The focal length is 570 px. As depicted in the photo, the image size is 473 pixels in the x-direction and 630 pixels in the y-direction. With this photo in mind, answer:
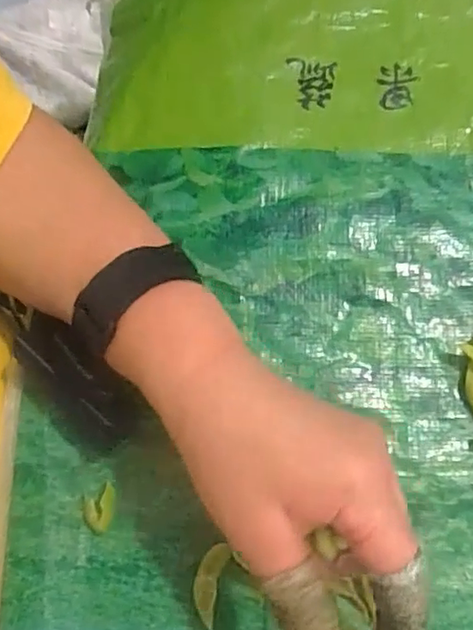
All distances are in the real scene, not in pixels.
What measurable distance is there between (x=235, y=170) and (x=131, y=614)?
0.245 m

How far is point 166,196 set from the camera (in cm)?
33.4

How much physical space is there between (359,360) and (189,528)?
12.7cm

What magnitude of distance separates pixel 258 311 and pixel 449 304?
0.105m

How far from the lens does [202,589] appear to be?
0.928 feet

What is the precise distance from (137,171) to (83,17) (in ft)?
1.051

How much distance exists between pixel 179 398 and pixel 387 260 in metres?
0.156

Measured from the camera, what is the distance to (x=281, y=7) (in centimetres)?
34.9

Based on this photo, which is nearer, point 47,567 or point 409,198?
point 47,567

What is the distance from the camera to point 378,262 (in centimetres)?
32.4

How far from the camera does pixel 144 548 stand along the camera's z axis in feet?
0.952

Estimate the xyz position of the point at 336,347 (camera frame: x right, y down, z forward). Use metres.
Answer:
(0.054, 0.018, 0.317)

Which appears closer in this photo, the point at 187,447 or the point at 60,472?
the point at 187,447

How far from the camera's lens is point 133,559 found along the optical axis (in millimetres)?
289

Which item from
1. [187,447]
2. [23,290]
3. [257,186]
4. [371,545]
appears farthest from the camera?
[257,186]

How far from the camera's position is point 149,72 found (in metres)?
0.358

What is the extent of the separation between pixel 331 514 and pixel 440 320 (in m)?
0.153

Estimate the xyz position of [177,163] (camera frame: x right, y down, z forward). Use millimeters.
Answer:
(-36, -89, 337)

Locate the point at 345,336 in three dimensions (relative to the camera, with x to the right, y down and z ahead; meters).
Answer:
(0.060, 0.013, 0.318)

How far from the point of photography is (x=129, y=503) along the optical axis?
296mm

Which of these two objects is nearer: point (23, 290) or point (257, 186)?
point (23, 290)

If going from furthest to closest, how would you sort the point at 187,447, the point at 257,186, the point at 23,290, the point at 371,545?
the point at 257,186 → the point at 23,290 → the point at 187,447 → the point at 371,545

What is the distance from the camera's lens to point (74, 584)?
284mm
